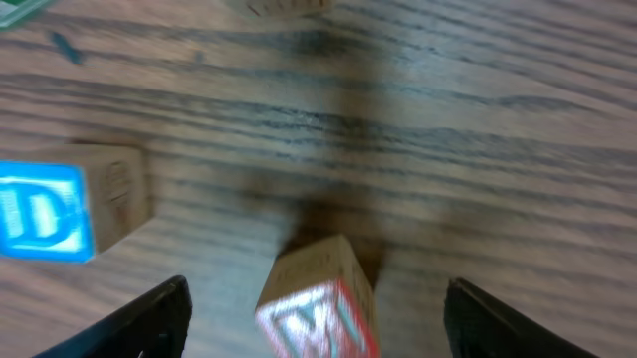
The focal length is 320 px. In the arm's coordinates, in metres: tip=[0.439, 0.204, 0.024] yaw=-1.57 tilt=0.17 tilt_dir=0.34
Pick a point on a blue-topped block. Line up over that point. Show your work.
Blue-topped block: pixel (45, 222)
Spot straight below the gripper: (314, 296)
Gap right in the image ≈ -0.078 m
Gap up in the image ≈ 0.021 m
Image right, in the arm's axes = (cos(yaw), sin(yaw)) = (cos(-1.57), sin(-1.57)) = (0.001, -1.000)
Image up, in the arm's axes = (-sin(yaw), cos(yaw)) = (1.000, 0.001)
Move = gap right · image right + gap up · image up = -0.078 · (0.001, -1.000) + 0.021 · (1.000, 0.001) = (0.021, 0.078) m
New position = tip + move = (0.439, 0.204) + (0.021, 0.078) = (0.460, 0.282) m
Length of the move = √(0.021² + 0.078²) = 0.081 m
Lined up already (within 0.02 m)? 0.081 ≥ 0.02, so no
